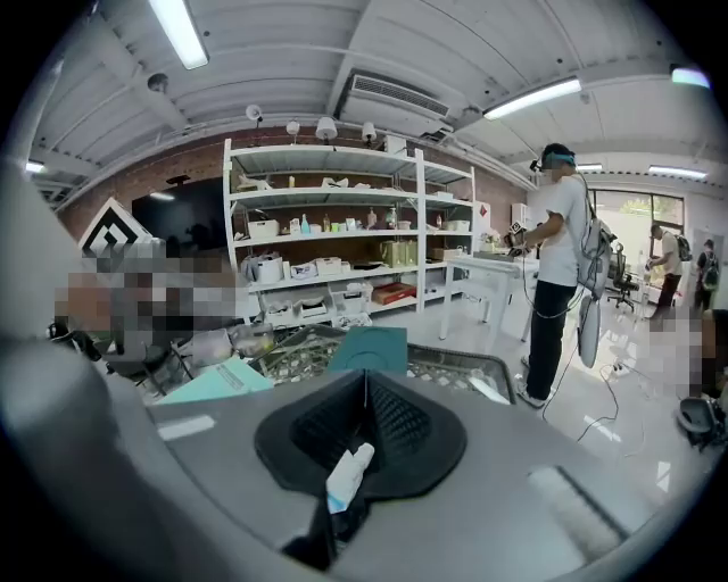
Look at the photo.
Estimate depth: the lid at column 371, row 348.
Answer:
36.3 centimetres or so.
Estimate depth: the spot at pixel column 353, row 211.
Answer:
213.9 centimetres or so.
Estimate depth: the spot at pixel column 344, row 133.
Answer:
182.7 centimetres or so.
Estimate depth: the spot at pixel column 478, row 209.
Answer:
215.5 centimetres or so.
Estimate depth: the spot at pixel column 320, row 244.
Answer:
212.1 centimetres or so.
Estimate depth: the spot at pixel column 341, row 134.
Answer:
182.2 centimetres or so.
